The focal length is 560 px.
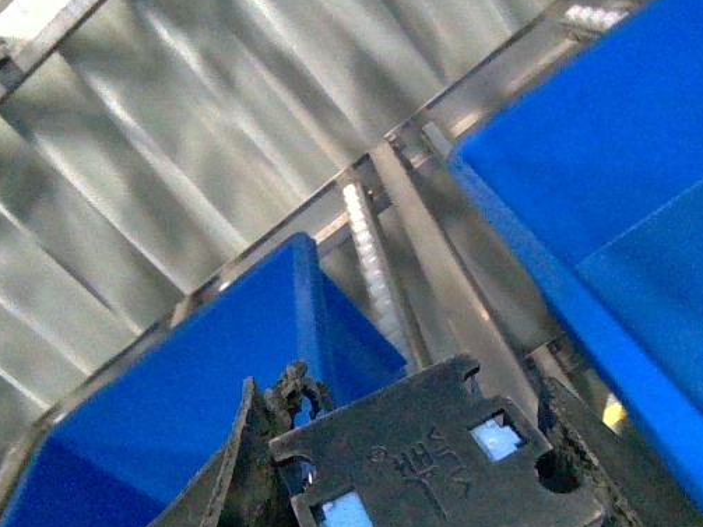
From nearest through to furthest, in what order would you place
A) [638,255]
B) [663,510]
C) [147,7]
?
[663,510]
[638,255]
[147,7]

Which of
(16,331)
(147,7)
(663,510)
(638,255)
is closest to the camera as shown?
(663,510)

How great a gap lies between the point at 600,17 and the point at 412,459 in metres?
0.904

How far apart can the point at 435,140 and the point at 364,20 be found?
0.749 ft

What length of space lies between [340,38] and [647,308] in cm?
68.0

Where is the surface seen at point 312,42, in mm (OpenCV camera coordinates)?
(-64, -362, 917)

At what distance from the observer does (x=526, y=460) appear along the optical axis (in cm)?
7.9

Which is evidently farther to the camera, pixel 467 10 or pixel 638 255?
pixel 467 10

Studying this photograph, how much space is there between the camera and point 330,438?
0.086 metres

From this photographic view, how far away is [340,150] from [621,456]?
36.64 inches

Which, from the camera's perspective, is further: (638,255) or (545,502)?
(638,255)

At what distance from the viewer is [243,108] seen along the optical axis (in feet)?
3.090

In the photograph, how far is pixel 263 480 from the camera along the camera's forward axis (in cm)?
7.2

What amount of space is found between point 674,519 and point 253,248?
0.962 meters

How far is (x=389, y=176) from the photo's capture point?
904 mm

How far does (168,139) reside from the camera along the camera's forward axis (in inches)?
37.29

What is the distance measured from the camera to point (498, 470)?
0.257 ft

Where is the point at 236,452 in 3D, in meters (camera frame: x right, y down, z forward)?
(-0.016, 0.026, 0.076)

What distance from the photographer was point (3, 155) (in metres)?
0.931

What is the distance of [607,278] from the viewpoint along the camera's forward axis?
0.481 m

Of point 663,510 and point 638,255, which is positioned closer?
point 663,510

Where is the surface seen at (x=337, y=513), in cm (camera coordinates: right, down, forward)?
(-0.2, 3.5, 7.7)

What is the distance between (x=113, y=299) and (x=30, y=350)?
0.645 ft
